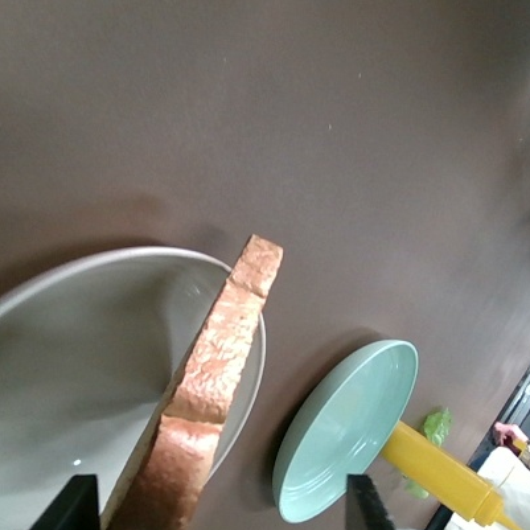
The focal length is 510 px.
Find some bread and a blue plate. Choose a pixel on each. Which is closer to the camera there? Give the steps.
Bread: at (150, 508), depth ≈ 13.6 cm
Blue plate: at (344, 424), depth ≈ 51.3 cm
Compare the depths: 13.6 < 51.3
Closer to the camera: bread
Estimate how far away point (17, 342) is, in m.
0.205
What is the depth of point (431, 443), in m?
0.578
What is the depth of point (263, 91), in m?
0.244
